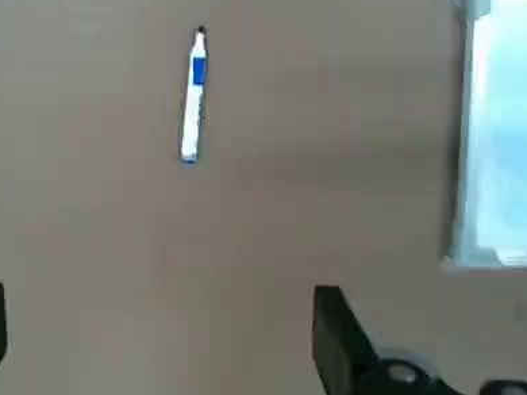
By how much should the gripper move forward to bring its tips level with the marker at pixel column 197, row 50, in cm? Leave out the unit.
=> 37.4
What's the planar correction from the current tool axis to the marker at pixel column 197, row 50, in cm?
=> right by 1.0 / up by 7.5
